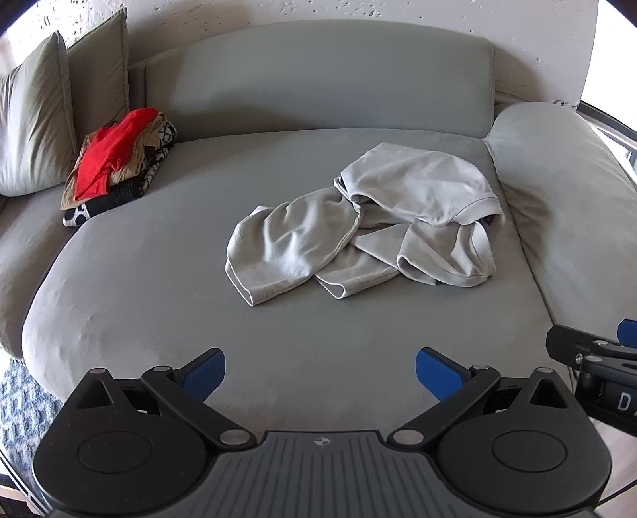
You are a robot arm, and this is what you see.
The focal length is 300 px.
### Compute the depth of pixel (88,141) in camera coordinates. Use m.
0.50 m

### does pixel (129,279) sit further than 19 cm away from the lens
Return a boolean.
true

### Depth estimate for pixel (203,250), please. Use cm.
36 cm

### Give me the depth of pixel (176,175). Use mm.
513 mm

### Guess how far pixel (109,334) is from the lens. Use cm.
29 cm

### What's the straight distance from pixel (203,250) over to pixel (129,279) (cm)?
12 cm

